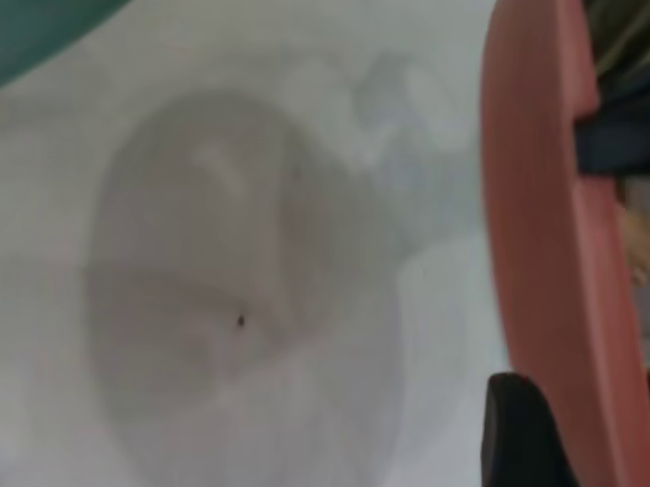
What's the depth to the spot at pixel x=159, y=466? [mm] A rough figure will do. 274 millimetres
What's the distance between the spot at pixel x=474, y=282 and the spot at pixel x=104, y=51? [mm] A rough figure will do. 293 millimetres
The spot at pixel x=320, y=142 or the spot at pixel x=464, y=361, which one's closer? the spot at pixel x=320, y=142
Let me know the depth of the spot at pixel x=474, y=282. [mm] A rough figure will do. 504 millimetres
